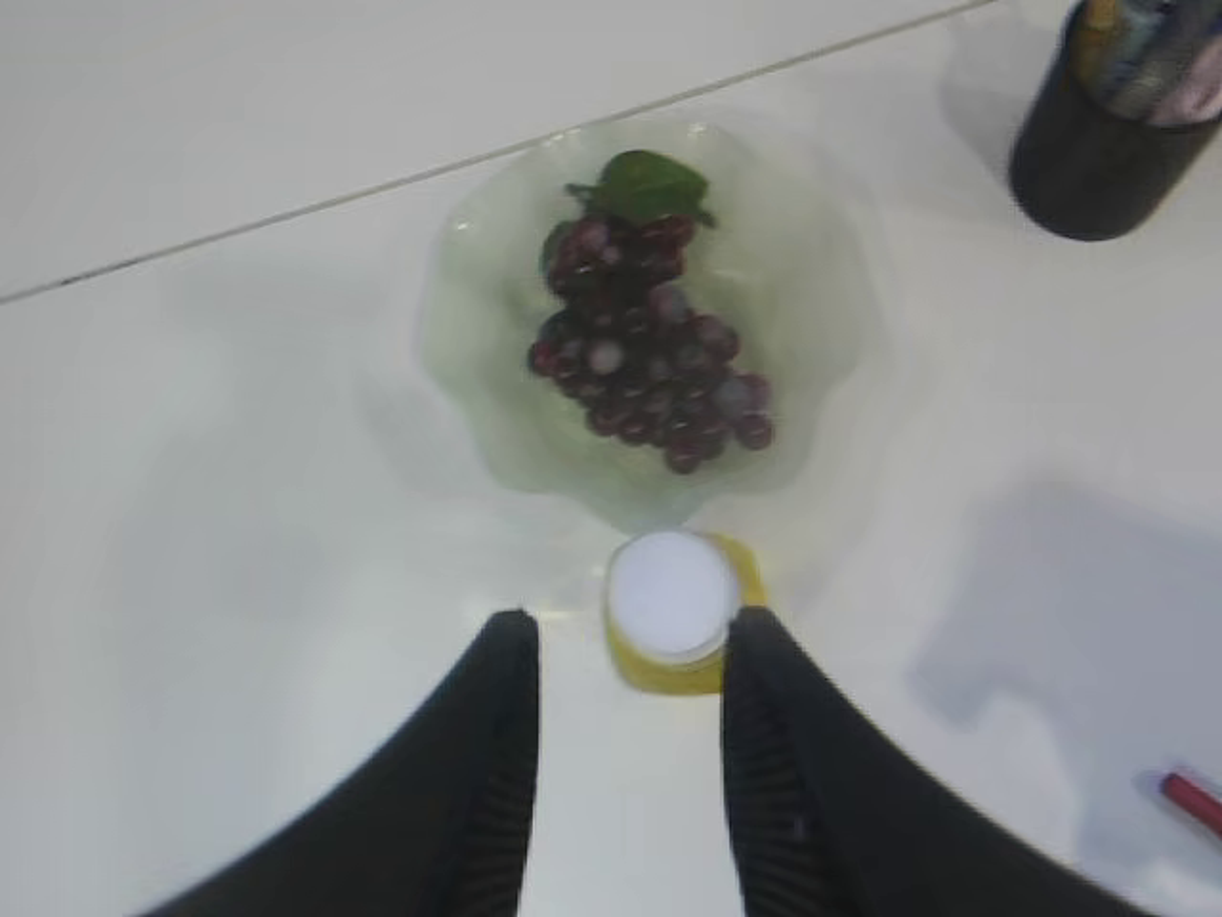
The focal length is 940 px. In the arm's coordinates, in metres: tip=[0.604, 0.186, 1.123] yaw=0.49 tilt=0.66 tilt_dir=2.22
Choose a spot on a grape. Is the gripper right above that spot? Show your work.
Grape: pixel (648, 342)
Where the gripper would land: (695, 695)
Offset right in the picture ≈ -0.022 m
Offset up in the picture ≈ 0.159 m
Picture right, in the arm's axes = (cos(yaw), sin(yaw)) = (cos(0.49), sin(0.49)) = (0.882, 0.471)
Picture up, in the arm's axes = (-sin(yaw), cos(yaw)) = (-0.471, 0.882)
Move = offset right * picture right + offset up * picture up = -0.022 * (0.882, 0.471) + 0.159 * (-0.471, 0.882) = (-0.094, 0.130) m
New position = tip + move = (0.604, 0.186) + (-0.094, 0.130) = (0.510, 0.316) m
Distance to move = sqrt((-0.094)^2 + 0.130^2) = 0.160 m
Lined up (within 0.02 m)? 0.160 >= 0.02, so no
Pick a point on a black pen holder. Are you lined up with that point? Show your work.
Black pen holder: pixel (1117, 115)
Where the gripper would land: (695, 695)
Offset right in the picture ≈ 0.187 m
Offset up in the picture ≈ 0.248 m
Picture right, in the arm's axes = (cos(yaw), sin(yaw)) = (cos(0.49), sin(0.49)) = (0.882, 0.471)
Picture up, in the arm's axes = (-sin(yaw), cos(yaw)) = (-0.471, 0.882)
Move = offset right * picture right + offset up * picture up = 0.187 * (0.882, 0.471) + 0.248 * (-0.471, 0.882) = (0.048, 0.307) m
New position = tip + move = (0.604, 0.186) + (0.048, 0.307) = (0.652, 0.493) m
Distance to move = sqrt(0.048^2 + 0.307^2) = 0.311 m
Lined up (within 0.02 m)? 0.311 >= 0.02, so no
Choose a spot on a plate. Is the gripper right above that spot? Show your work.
Plate: pixel (480, 287)
Where the gripper would land: (695, 695)
Offset right in the picture ≈ -0.116 m
Offset up in the picture ≈ 0.209 m
Picture right, in the arm's axes = (cos(yaw), sin(yaw)) = (cos(0.49), sin(0.49)) = (0.882, 0.471)
Picture up, in the arm's axes = (-sin(yaw), cos(yaw)) = (-0.471, 0.882)
Move = offset right * picture right + offset up * picture up = -0.116 * (0.882, 0.471) + 0.209 * (-0.471, 0.882) = (-0.201, 0.130) m
New position = tip + move = (0.604, 0.186) + (-0.201, 0.130) = (0.403, 0.316) m
Distance to move = sqrt((-0.201)^2 + 0.130^2) = 0.239 m
Lined up (within 0.02 m)? 0.239 >= 0.02, so no
